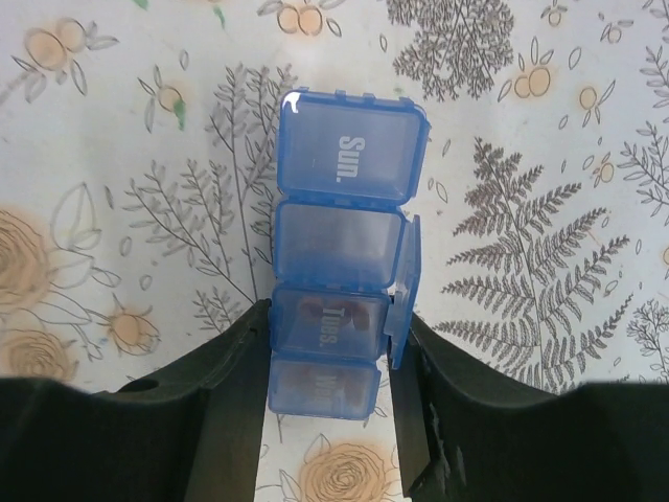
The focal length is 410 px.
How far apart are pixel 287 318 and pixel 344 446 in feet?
0.294

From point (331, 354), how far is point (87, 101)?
12.2 centimetres

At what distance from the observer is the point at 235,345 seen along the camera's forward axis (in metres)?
0.099

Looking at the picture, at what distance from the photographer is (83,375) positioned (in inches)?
6.37

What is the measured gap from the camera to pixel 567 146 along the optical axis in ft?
0.573

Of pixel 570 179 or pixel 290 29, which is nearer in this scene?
pixel 290 29

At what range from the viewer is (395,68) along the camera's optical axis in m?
0.157

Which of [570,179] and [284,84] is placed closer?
[284,84]

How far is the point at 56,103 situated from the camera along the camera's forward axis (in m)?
0.142

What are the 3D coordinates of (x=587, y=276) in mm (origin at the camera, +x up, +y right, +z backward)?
(-10, 118, -189)

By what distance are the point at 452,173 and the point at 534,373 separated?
0.106m

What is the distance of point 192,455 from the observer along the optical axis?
6.1cm

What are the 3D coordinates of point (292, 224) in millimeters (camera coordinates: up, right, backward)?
(9, -13, -122)

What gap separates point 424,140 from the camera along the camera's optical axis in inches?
4.61

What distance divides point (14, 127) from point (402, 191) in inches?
5.34

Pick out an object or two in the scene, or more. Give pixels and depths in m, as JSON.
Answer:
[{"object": "strip", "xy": [340, 267], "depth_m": 0.127}]

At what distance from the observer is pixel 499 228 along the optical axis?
0.582 feet

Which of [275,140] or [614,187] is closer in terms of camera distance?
[275,140]
